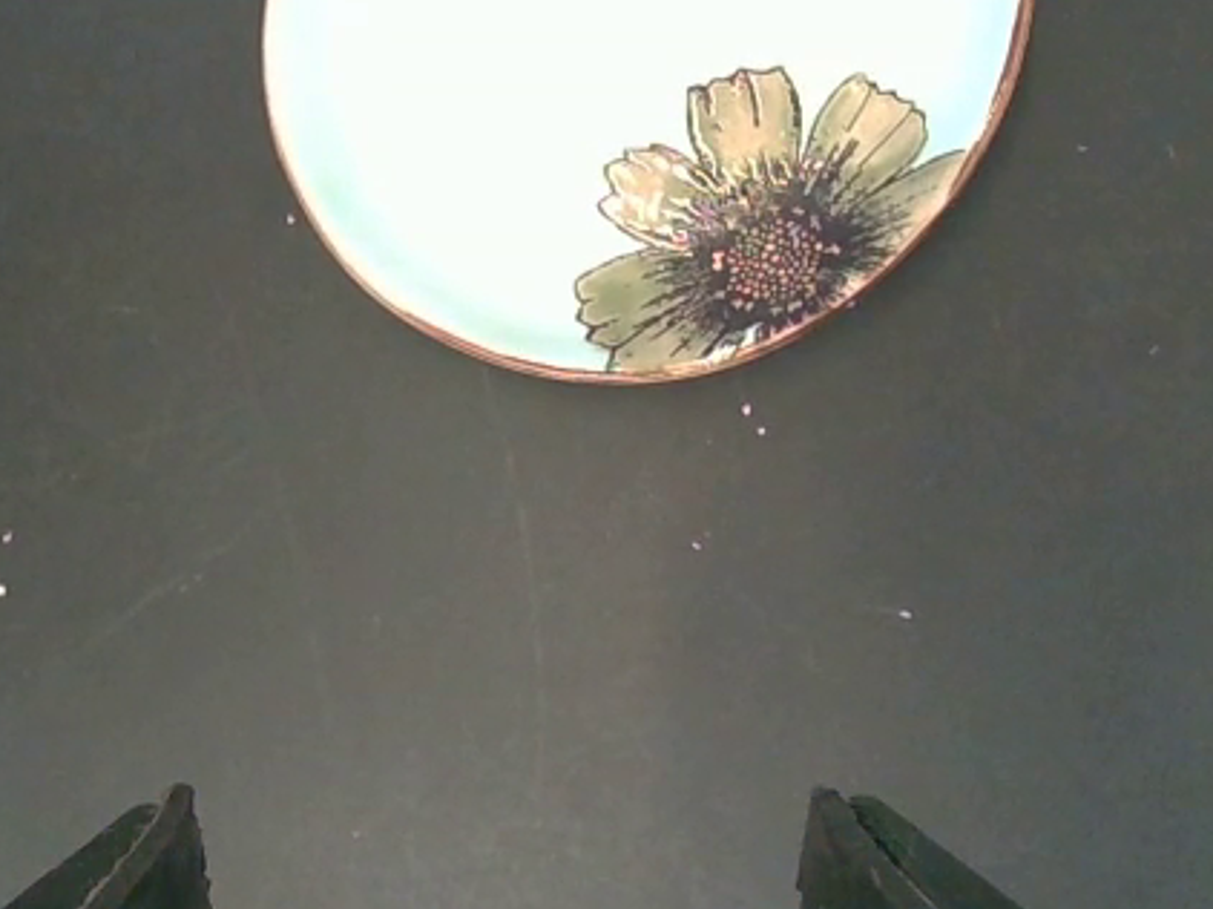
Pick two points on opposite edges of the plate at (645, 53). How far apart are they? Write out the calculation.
Real size ≈ 19.7 cm
Edge pixels: (265, 77), (1016, 77)
Size in pixels = 1016 − 265 = 751 px
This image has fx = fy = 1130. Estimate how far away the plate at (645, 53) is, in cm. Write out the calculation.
Depth = focal length × real size ÷ size in pixels = 1130 × 19.7 ÷ 751 = 29.6 cm
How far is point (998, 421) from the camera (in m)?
0.29
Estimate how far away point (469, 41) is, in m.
0.32
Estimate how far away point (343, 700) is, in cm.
33.4
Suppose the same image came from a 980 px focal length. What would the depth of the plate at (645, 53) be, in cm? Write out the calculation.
Depth = focal length × real size ÷ size in pixels = 980 × 19.7 ÷ 751 = 25.7 cm
